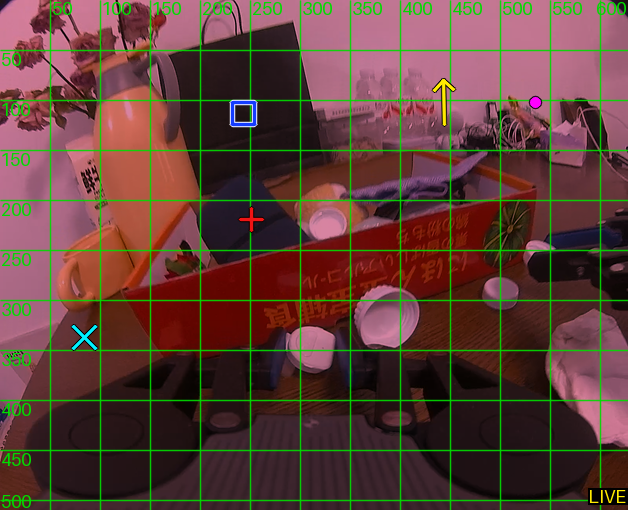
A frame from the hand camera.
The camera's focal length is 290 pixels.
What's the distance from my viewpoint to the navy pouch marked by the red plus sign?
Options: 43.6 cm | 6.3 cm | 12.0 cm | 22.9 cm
22.9 cm
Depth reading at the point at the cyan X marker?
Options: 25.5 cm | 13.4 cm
25.5 cm
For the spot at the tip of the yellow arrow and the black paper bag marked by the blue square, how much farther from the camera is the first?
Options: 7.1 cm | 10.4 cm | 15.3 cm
15.3 cm
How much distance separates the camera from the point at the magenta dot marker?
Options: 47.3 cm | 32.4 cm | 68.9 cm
68.9 cm
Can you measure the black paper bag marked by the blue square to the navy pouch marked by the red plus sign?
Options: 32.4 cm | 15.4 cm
32.4 cm
